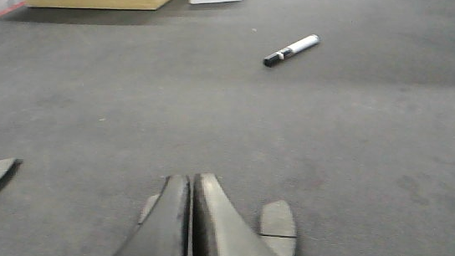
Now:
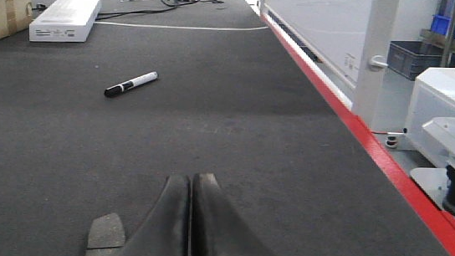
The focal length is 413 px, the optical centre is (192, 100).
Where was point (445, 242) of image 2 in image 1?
out of view
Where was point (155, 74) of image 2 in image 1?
[315, 37]
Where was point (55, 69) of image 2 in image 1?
[216, 34]
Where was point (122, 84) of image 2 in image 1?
[281, 52]
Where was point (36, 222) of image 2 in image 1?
hidden
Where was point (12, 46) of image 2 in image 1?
[176, 10]
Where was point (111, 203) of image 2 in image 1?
[278, 187]
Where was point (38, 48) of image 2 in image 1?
[198, 11]
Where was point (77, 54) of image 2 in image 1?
[235, 16]
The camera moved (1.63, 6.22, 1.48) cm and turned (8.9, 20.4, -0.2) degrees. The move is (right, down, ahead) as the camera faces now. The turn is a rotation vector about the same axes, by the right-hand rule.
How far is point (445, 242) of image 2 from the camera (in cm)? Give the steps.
In image 1: out of view, so can't triangulate
Estimated depth ~ 40.7 cm
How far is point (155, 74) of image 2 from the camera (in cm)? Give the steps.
In image 1: (315, 37)
Lens distortion: small
With the camera's turn undone = (315, 37) rotated by (-8.9, -20.4, 0.2) degrees = (164, 104)
Disparity in y = 104 - 74 = 30 px
Pixels from centre = 104 - 100 = 4 px
Depth = (focal length * move down - pixels from centre * move ahead) / disparity = (413 * 6.22 - 4 * 1.48) / 30 = (2568.86 - 5.92) / 30 = 2562.94 / 30 = 85.4 cm
